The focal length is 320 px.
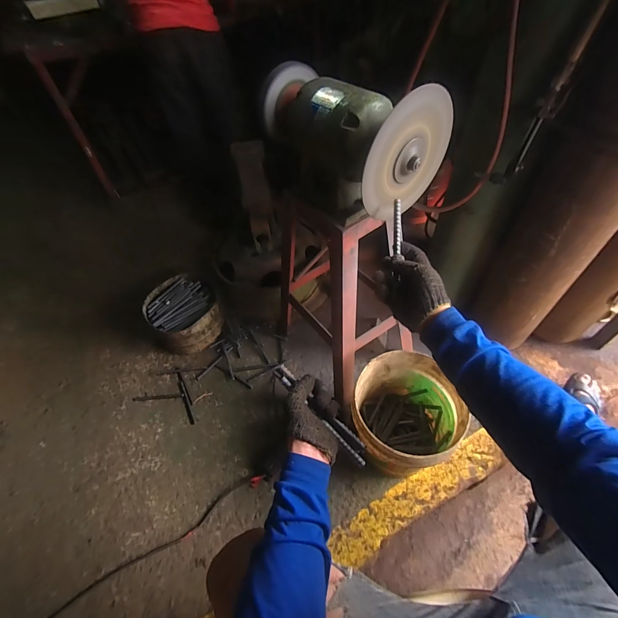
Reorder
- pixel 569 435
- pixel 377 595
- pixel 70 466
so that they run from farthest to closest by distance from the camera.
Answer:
pixel 70 466 > pixel 377 595 > pixel 569 435

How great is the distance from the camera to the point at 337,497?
0.971 metres

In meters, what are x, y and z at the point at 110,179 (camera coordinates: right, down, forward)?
(-1.334, -0.871, 2.127)

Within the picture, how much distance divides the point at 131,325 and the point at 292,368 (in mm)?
740

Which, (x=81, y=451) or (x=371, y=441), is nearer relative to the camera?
(x=371, y=441)

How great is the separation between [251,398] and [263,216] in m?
0.663

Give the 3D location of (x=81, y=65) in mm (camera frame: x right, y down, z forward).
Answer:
(-1356, -1450, 1881)

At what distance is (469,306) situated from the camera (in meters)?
1.113

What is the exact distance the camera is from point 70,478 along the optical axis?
104.7cm

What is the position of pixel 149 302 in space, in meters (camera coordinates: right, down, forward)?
(-0.648, -0.026, 1.281)

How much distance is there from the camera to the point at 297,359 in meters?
1.275

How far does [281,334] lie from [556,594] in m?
1.045

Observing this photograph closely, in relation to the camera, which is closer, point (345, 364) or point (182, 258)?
point (345, 364)

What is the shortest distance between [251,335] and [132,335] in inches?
20.24

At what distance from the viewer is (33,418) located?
117.4 centimetres

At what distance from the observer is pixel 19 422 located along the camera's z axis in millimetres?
1163

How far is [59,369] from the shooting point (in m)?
1.293

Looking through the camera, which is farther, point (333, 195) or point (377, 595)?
point (333, 195)

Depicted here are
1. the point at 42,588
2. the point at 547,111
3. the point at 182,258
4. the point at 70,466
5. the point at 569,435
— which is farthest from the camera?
the point at 182,258

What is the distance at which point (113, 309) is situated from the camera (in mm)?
1411

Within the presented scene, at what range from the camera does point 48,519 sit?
3.241 feet

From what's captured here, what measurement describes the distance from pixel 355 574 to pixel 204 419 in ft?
2.577

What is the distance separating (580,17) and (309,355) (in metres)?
1.134
